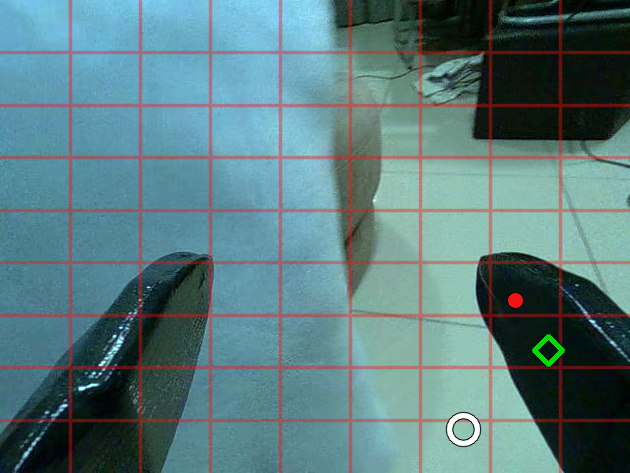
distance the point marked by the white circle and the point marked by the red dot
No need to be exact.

0.59 meters

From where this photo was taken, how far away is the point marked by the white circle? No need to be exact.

0.58 meters

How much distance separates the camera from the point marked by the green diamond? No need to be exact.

0.08 meters

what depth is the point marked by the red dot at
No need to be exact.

0.09 meters

